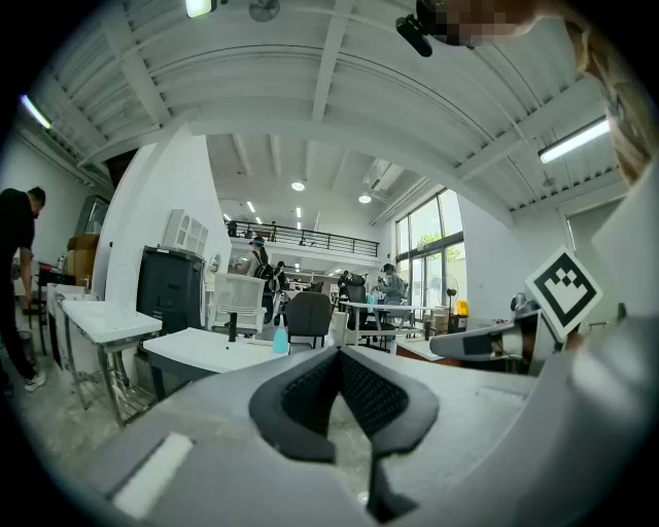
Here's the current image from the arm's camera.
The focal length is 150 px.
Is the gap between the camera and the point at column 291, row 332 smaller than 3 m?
Yep.
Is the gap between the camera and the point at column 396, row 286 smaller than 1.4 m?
Nope.
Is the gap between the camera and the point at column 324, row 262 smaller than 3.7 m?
Nope.
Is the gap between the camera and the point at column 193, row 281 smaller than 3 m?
Yep.
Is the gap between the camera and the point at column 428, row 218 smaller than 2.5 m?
Nope.
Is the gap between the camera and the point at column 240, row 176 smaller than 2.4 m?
Nope.
